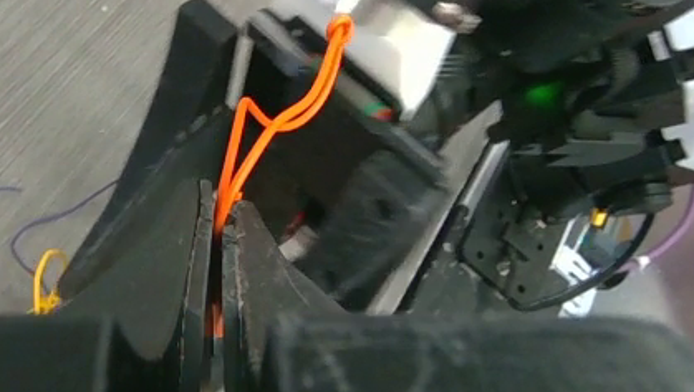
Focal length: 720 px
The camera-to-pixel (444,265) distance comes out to 0.55 m.
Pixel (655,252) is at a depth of 0.64 m.
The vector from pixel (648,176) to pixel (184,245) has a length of 0.43 m.
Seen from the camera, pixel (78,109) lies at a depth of 0.45 m.
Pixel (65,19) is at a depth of 0.46 m.
